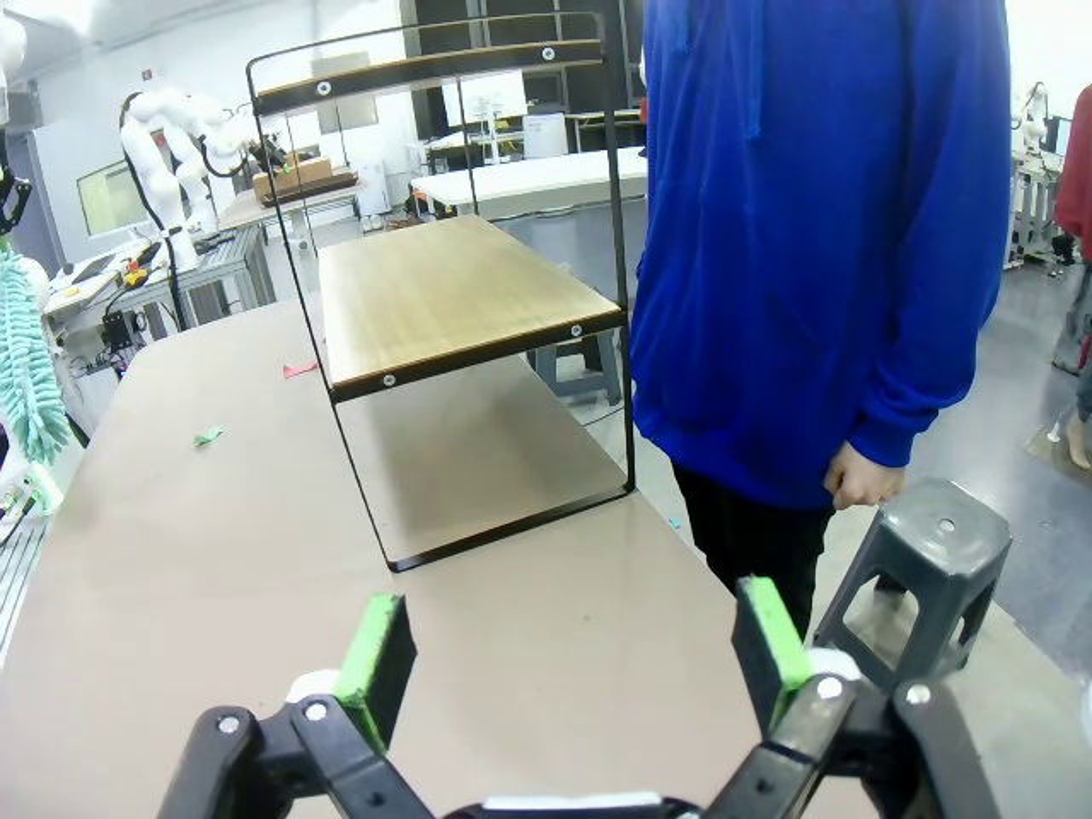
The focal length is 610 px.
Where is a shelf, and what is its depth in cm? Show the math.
Location: (447, 299)
Edge pixels: (322, 327), (559, 266)
Apparent size = √((559 − 322)² + (327 − 266)²) = 245 px
Physical size ≈ 19.9 cm
Distance from the camera = focal length × physical size ÷ apparent size = 610 × 19.9 ÷ 245 = 49.5 cm
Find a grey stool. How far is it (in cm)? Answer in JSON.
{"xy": [913, 546], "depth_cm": 93.2}
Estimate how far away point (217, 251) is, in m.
2.217
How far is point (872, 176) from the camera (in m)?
0.421
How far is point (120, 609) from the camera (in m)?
0.421
